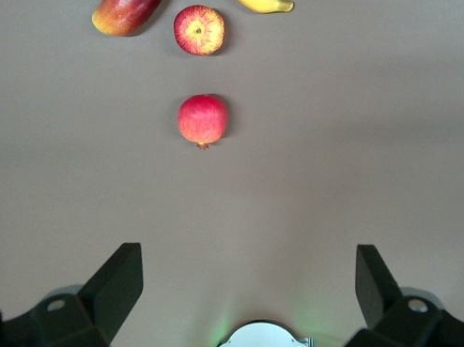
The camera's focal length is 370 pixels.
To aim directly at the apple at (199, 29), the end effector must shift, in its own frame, up.
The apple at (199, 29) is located 42.2 centimeters from the end effector's fingertips.
